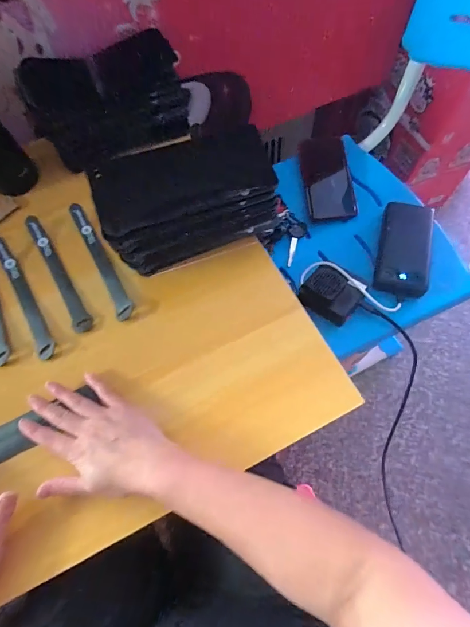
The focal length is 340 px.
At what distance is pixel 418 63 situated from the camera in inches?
21.95

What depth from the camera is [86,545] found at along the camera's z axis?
1.158 feet

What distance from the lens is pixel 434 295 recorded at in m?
0.51

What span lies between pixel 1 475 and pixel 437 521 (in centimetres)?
85.9

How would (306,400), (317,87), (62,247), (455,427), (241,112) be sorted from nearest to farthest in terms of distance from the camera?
(306,400) → (62,247) → (241,112) → (455,427) → (317,87)

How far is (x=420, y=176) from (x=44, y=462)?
3.556 ft

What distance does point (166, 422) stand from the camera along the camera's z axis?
36.7 centimetres

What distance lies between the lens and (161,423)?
0.37m

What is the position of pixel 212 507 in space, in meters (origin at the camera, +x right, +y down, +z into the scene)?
(-0.021, 0.176, 0.308)

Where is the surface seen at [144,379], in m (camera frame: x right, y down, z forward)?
(-0.104, 0.076, 0.393)

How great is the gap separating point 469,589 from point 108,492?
0.84 meters

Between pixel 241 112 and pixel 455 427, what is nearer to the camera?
pixel 241 112

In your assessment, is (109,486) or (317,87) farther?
(317,87)

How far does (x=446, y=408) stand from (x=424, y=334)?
197mm

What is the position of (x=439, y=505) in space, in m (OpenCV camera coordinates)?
(0.467, 0.437, 0.774)

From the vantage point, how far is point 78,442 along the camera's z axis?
35.1 centimetres

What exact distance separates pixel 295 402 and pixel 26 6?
67.2 centimetres

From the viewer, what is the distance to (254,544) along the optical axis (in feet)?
0.97

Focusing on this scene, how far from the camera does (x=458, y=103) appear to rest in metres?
0.87

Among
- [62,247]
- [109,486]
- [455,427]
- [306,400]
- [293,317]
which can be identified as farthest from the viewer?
[455,427]

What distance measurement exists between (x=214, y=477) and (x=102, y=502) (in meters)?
0.13

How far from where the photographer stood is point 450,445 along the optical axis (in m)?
0.81

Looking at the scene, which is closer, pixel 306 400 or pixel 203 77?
pixel 306 400
